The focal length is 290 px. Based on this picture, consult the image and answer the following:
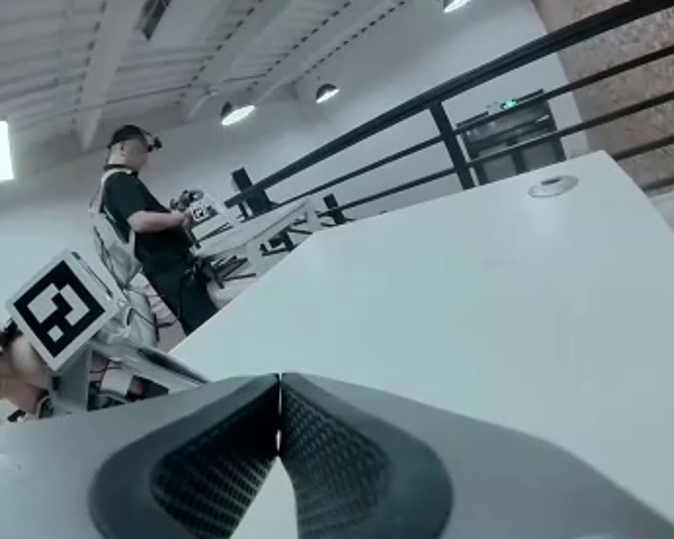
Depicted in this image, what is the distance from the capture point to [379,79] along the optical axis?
492.5cm

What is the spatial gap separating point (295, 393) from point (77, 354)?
17.4 centimetres

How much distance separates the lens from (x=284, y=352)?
0.317m

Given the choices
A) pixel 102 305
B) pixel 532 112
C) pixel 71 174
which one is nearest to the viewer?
pixel 102 305

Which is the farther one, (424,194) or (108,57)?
(424,194)

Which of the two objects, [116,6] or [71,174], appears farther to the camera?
[71,174]

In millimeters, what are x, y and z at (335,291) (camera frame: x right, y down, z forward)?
(-2, 30, 396)

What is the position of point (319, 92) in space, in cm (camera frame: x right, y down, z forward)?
(-25.8, -340.6, 511.3)

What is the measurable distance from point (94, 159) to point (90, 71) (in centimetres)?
150.0

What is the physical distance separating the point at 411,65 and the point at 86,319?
19.684 ft

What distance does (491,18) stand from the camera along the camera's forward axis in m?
3.738

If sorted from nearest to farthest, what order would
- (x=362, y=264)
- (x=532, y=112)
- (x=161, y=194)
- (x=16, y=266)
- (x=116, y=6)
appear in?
(x=362, y=264) → (x=116, y=6) → (x=16, y=266) → (x=161, y=194) → (x=532, y=112)

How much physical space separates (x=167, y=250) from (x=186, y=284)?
20.6 cm

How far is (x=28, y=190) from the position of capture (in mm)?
2414

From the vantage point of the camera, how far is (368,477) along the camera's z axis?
7.0 centimetres

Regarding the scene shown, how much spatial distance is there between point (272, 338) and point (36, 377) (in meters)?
0.248

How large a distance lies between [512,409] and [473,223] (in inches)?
10.93

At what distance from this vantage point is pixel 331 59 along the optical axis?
4.981 meters

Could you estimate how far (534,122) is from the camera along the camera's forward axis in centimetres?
448.1

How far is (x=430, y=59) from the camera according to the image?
14.655 ft

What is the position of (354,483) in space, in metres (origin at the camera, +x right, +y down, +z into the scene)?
(0.006, 0.058, 0.073)

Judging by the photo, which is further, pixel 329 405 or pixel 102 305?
pixel 102 305

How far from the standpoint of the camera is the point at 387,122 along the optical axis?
1.425 m
